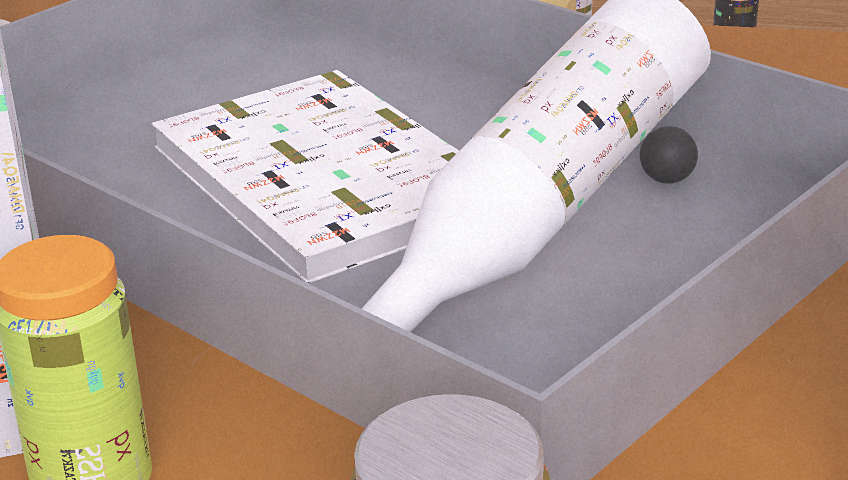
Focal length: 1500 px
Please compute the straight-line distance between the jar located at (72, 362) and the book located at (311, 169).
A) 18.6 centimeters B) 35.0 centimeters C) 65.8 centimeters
B
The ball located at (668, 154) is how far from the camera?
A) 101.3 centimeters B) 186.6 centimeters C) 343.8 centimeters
A
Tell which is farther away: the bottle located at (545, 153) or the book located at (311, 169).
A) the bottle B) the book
B
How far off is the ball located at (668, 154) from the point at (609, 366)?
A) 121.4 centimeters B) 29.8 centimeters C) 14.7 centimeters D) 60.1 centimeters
B
